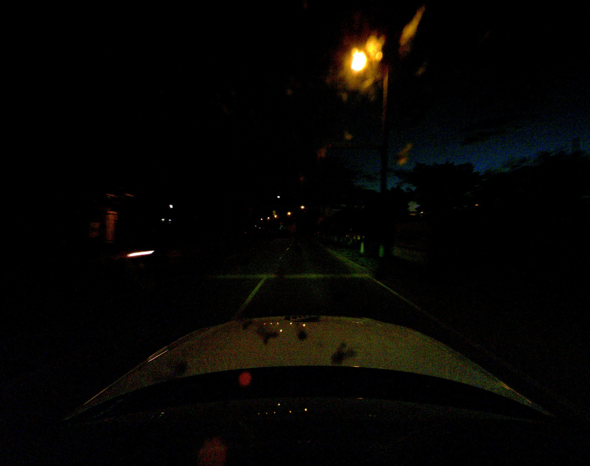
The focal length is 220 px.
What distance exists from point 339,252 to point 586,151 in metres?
17.4

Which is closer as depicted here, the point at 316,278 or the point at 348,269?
the point at 316,278

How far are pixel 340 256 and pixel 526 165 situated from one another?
17298 millimetres

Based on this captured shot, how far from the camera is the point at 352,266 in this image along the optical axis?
9620mm

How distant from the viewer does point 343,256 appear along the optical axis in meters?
13.0

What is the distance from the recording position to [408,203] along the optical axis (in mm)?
40228

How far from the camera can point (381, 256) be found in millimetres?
11384

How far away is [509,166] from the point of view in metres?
18.4

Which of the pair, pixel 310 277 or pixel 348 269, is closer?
pixel 310 277

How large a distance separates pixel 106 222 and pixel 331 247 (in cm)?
1590

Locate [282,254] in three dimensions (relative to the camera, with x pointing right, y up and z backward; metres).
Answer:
(-1.10, -1.52, -14.57)

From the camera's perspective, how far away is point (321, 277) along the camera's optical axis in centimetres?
734

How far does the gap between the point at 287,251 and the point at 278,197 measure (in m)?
25.7

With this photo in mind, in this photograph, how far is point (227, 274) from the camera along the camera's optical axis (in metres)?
7.81

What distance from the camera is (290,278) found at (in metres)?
7.26

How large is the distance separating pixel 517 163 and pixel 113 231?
30.5 metres

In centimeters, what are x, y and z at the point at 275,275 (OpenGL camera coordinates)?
(-82, -152, -781)

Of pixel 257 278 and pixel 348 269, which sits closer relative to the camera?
pixel 257 278

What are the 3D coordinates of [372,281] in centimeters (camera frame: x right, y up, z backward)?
(222, -150, -669)

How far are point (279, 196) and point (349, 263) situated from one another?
3232 cm

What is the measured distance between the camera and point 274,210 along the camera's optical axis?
5034 centimetres
